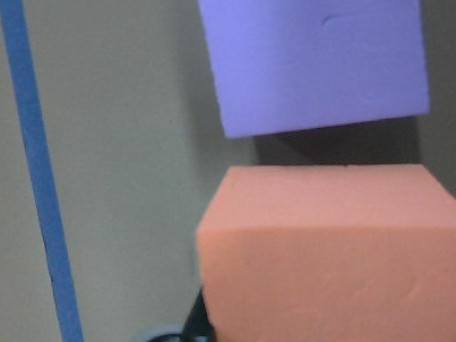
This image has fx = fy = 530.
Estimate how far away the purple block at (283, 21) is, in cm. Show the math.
Physical size ~ 5.9 cm
Edges: (205, 31), (419, 5)
Size in the image = sqrt((419 - 205)**2 + (31 - 5)**2) = 216 px
Depth = focal length * physical size / size in the image = 530 * 5.9 / 216 = 14.5 cm
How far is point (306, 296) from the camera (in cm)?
11.9
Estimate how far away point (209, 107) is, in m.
0.214
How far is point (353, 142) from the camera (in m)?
0.215
